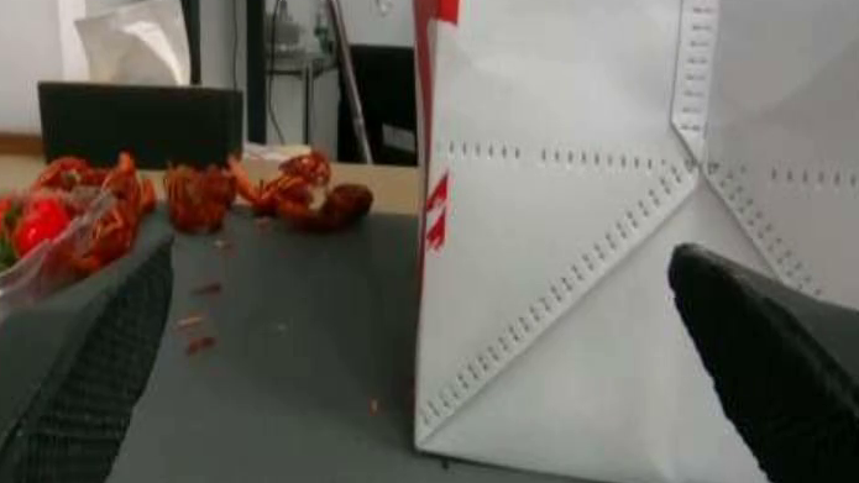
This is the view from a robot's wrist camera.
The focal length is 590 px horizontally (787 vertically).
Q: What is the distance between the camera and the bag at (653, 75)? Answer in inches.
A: 8 in.
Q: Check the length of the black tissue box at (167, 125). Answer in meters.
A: 0.24 m.
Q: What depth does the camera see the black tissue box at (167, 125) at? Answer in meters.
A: 0.74 m.
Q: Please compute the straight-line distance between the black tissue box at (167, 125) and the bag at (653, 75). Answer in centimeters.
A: 64 cm.
